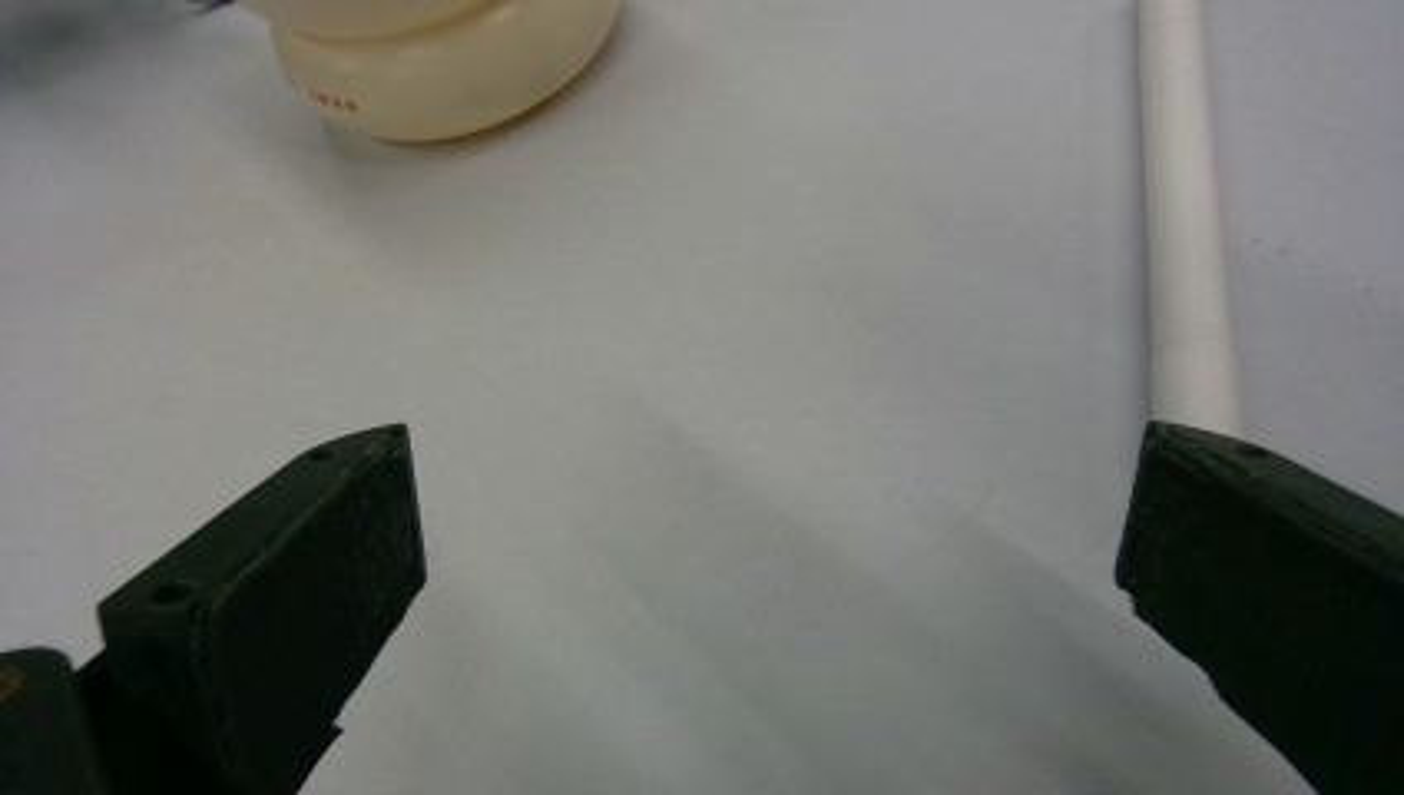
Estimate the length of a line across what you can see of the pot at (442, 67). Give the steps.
True size ≈ 7.9 cm
Edge pixels: (283, 71), (581, 71)
Apparent size = 581 − 283 = 298 px
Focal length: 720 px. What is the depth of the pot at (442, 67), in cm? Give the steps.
Depth = focal length × true size / apparent size = 720 × 7.9 / 298 = 19.1 cm
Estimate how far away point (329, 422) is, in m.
0.160
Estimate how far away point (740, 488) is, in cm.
13.6
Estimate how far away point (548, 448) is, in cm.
14.8
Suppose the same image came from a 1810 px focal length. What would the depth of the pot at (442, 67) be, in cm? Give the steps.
Depth = focal length × true size / apparent size = 1810 × 7.9 / 298 = 48.0 cm
